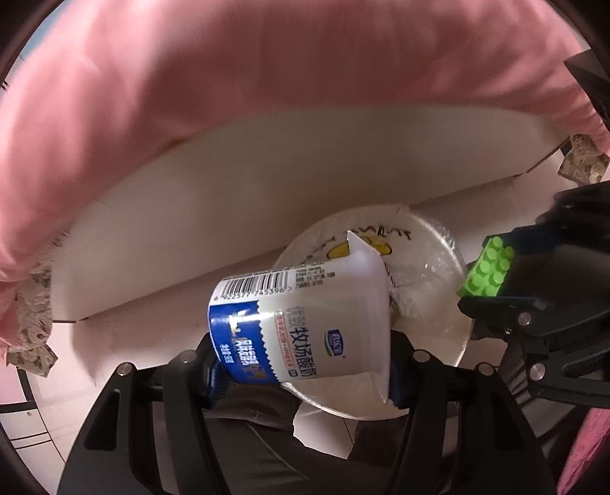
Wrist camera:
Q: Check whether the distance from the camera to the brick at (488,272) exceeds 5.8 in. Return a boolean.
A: false
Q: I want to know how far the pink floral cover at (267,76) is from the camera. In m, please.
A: 0.052
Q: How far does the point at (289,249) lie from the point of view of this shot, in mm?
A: 250
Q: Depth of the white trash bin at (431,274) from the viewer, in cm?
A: 28.6
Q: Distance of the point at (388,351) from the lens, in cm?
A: 6.8
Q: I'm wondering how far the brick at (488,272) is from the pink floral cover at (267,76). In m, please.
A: 0.139
